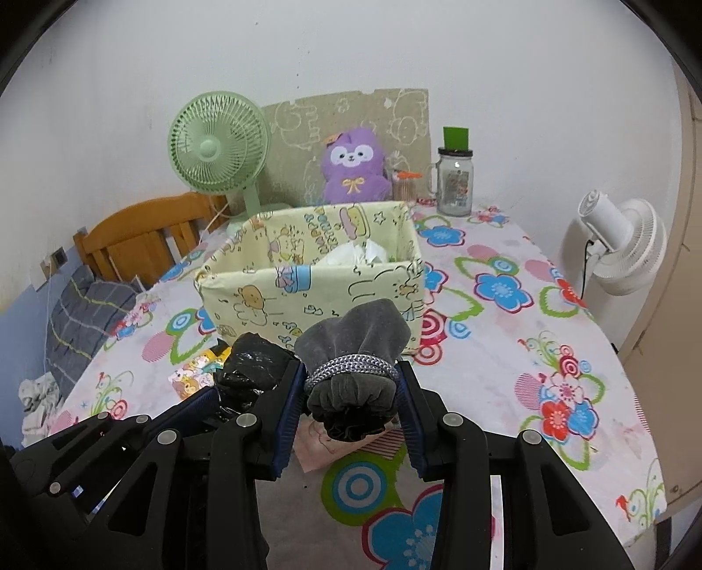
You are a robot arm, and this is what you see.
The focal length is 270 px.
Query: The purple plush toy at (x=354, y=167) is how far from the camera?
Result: It's about 50.1 cm away.
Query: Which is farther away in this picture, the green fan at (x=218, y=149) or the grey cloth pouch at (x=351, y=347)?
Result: The green fan, I'd say.
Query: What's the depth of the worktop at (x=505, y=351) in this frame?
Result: Approximately 22.7 cm.
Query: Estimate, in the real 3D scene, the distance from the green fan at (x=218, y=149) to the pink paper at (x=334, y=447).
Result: Roughly 48.6 cm in a straight line.
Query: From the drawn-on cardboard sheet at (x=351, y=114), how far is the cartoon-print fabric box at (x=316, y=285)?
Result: I'd say 53.5 cm.
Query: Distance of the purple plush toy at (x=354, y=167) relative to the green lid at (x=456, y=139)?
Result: roughly 21.2 cm
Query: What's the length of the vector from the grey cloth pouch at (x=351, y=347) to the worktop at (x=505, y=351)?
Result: About 19.3 cm apart.
